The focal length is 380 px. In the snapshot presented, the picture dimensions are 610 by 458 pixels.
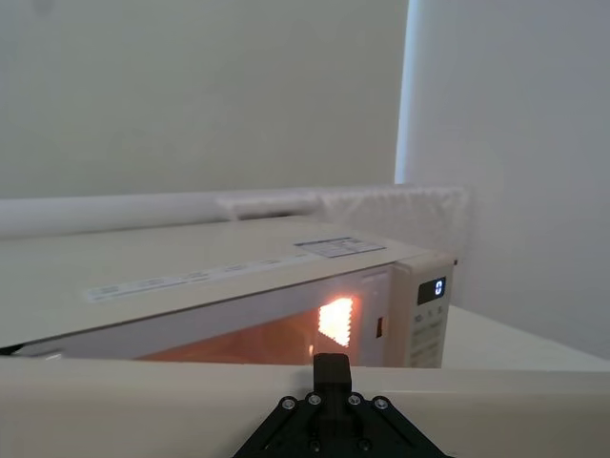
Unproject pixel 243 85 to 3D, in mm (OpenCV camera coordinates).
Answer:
(-117, -260, 683)

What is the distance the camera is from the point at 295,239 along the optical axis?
47.1 centimetres

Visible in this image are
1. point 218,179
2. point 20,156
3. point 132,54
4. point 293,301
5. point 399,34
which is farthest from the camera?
point 399,34

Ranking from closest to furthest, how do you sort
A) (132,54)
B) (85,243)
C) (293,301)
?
(293,301) < (85,243) < (132,54)

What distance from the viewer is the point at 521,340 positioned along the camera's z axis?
813mm

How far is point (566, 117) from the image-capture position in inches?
33.48

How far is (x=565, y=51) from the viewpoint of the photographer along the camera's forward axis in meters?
0.83

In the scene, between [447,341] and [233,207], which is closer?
[233,207]

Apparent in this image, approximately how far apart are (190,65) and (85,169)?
0.761ft

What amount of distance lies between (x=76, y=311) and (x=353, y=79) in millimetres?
807

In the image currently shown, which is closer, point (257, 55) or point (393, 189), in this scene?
point (257, 55)

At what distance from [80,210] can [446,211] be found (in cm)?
82.8

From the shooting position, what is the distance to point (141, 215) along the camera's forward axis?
49.4 cm

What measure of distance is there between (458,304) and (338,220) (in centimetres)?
56.0

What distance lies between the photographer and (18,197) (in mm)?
482

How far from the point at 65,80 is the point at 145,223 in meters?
0.22

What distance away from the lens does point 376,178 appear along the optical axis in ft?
3.39

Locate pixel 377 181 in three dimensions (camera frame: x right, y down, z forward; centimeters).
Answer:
(19.1, -13.0, 104.1)

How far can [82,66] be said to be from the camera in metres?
0.51

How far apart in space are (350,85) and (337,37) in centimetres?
10.7

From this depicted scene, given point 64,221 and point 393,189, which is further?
point 393,189

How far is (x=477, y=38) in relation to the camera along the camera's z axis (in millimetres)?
949

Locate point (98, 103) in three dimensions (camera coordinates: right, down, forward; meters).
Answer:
(-0.295, -0.177, 0.527)
